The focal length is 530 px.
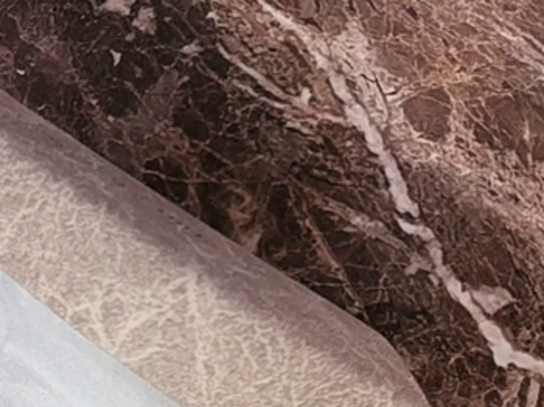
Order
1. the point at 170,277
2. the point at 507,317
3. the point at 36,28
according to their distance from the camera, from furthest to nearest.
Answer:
the point at 36,28 > the point at 507,317 > the point at 170,277

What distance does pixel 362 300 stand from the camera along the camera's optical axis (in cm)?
15.0

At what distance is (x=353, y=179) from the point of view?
0.156 m

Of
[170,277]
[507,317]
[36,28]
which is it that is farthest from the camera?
[36,28]

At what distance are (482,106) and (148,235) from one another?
0.413 feet

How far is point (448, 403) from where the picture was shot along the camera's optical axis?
14.5 centimetres

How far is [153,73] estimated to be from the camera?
16.4cm

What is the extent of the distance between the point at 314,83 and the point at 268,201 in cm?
4.0

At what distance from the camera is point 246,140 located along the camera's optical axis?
0.159m

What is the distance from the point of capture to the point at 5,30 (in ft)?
0.553

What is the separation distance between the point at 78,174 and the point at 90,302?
0.073 ft

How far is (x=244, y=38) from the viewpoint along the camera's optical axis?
0.541 feet

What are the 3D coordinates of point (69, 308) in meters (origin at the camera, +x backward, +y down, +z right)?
(-0.070, 0.015, -0.028)

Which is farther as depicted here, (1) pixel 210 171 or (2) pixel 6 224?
(1) pixel 210 171

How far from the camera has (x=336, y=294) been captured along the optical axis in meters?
0.151

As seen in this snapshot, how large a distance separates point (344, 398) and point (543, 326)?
11.1 cm

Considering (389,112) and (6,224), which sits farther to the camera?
(389,112)

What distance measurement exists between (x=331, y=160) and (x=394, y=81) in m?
0.033

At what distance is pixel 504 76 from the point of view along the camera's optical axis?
0.527 ft

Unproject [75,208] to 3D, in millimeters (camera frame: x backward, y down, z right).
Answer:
(-70, 1, -27)

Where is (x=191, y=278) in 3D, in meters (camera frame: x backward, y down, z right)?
(-0.069, 0.010, -0.010)

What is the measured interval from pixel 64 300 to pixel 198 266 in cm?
2.0

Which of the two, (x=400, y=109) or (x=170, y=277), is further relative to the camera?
(x=400, y=109)
